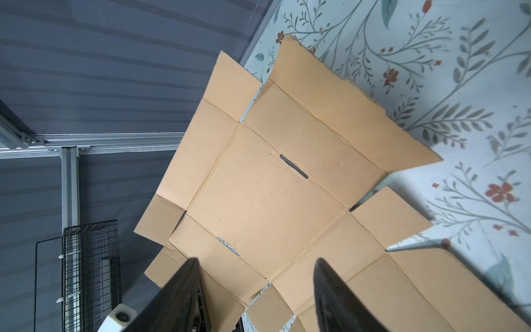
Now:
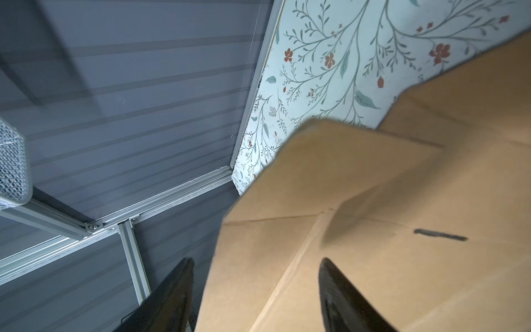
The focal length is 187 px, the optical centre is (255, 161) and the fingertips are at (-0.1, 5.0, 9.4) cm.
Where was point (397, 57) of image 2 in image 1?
[361, 70]
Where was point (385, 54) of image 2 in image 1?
[353, 64]
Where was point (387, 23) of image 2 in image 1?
[362, 36]
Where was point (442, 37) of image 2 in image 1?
[396, 63]
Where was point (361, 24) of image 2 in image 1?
[344, 29]
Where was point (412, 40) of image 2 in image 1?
[375, 58]
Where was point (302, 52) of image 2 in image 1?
[292, 39]
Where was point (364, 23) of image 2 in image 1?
[346, 29]
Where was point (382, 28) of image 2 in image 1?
[357, 39]
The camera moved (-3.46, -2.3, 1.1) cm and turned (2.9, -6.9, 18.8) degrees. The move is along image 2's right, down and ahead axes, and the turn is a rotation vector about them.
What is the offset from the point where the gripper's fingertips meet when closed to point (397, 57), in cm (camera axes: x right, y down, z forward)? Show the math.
Match in image 1: (361, 70)
Lens distortion: small
With the camera's turn undone = (361, 70) rotated by (-2.9, 6.9, -18.8) degrees = (353, 42)
Parallax in x = 353 − 397 = -44 px
Pixels from centre = 353 − 255 = 98 px
Depth = (focal length × move right − pixels from centre × move ahead) / parallax = (187 × (-3.46) − 98 × 1.1) / (-44) = (-647.02 − 107.8) / (-44) = -754.82 / (-44) = 17.2 cm
Right of the camera ≈ 13.1 cm
Down from the camera ≈ -9.0 cm
From the fingertips = (right, down, depth) − fingertips = (13.1, -9.0, 17.2) − (-0.1, 5.0, 9.4) = (13.2, -14.0, 7.8) cm
Is that point where the fingertips would close? no
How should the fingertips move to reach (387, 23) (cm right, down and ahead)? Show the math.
Match in image 1: (362, 36)
Lens distortion: small, but non-square pixels can throw off triangulation
Depth by eye ≈ 17.5 cm
Right of the camera ≈ 12.5 cm
Down from the camera ≈ -12.1 cm
From the fingertips = (right, down, depth) − fingertips = (12.5, -12.1, 17.5) − (-0.1, 5.0, 9.4) = (12.6, -17.1, 8.1) cm
Is that point where the fingertips would close? no
